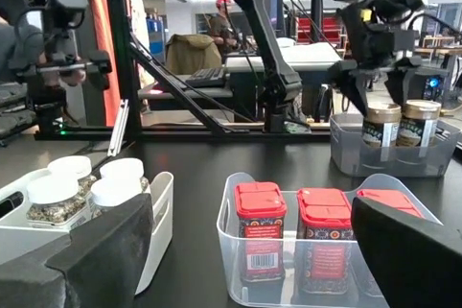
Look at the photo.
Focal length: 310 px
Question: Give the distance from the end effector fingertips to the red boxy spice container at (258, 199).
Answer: 19.1 cm

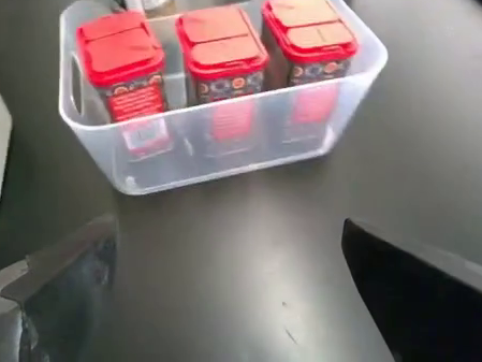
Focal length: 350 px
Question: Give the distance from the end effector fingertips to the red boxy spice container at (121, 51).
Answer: 14.6 cm

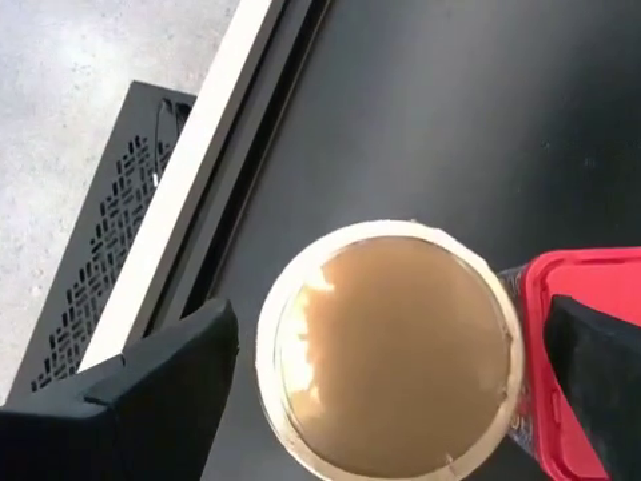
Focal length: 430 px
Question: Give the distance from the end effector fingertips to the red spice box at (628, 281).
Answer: 6.9 cm

